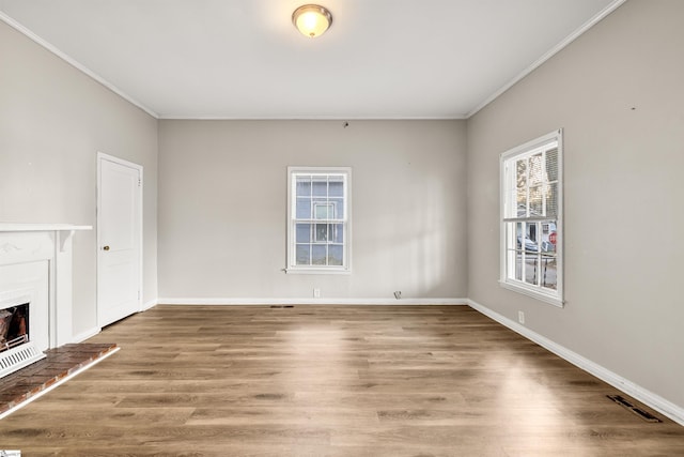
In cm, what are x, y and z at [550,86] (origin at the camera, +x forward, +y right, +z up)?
(306, 202, 137)

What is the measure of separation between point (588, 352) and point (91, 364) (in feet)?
13.8

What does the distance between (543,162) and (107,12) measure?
13.4 feet

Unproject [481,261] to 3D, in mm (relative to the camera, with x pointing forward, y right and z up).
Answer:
(4473, 1969, -468)

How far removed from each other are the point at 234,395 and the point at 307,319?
186 cm

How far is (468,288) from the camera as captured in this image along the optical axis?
4.84 m

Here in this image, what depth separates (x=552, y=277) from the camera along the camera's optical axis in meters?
3.14

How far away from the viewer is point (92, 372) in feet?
8.50

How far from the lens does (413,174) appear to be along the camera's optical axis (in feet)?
16.0

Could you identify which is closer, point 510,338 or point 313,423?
point 313,423

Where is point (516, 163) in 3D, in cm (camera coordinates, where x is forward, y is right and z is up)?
(376, 207, 77)

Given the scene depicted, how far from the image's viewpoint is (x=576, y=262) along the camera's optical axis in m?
2.75

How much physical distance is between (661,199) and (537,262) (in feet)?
4.63

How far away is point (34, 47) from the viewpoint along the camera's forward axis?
281cm

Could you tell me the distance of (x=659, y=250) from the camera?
81.2 inches

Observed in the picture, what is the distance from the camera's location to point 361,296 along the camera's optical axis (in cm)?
485

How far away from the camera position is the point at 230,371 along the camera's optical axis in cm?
262

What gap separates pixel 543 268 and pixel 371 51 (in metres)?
2.76

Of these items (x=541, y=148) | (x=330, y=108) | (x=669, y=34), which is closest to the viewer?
(x=669, y=34)

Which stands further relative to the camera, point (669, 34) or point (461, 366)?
point (461, 366)

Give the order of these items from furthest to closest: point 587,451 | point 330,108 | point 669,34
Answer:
point 330,108
point 669,34
point 587,451

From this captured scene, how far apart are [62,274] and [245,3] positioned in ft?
9.46

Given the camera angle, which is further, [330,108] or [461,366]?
[330,108]
